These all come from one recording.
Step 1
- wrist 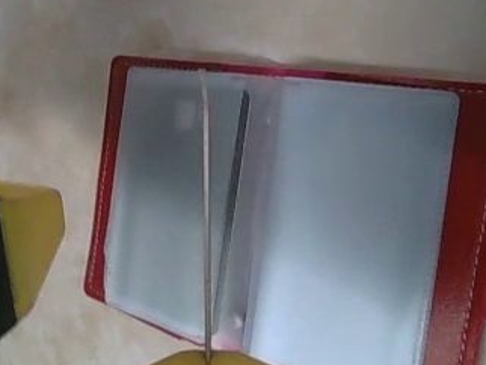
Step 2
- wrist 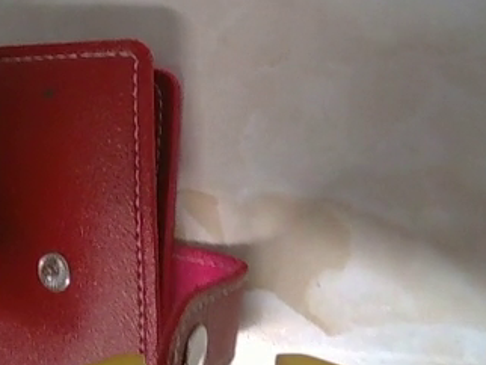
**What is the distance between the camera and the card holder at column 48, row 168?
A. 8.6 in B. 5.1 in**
B. 5.1 in

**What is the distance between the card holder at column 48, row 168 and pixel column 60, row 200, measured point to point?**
0.3 in

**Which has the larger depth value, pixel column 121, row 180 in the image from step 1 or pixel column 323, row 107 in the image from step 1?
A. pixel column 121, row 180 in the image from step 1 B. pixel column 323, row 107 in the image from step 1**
A. pixel column 121, row 180 in the image from step 1

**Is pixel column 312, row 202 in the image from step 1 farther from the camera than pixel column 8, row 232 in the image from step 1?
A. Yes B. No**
A. Yes

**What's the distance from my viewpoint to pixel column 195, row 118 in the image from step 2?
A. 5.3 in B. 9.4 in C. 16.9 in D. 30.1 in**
A. 5.3 in

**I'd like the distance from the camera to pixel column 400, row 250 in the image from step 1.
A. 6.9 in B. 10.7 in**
A. 6.9 in

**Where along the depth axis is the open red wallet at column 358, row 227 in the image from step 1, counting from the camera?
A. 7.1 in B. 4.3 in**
A. 7.1 in

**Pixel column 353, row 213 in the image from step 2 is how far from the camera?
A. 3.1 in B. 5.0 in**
B. 5.0 in

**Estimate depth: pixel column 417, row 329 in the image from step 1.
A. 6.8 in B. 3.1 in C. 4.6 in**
A. 6.8 in

